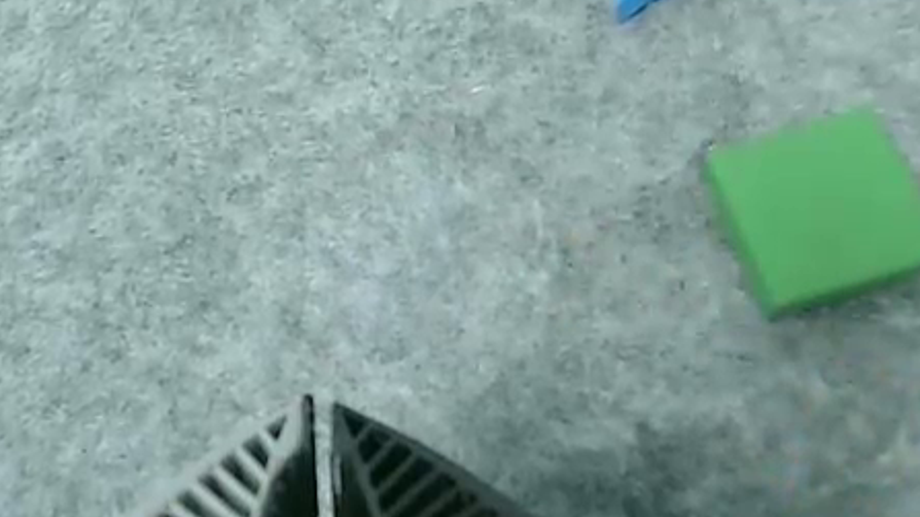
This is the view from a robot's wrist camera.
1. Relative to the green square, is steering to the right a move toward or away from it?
Toward.
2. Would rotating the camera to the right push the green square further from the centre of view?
No.
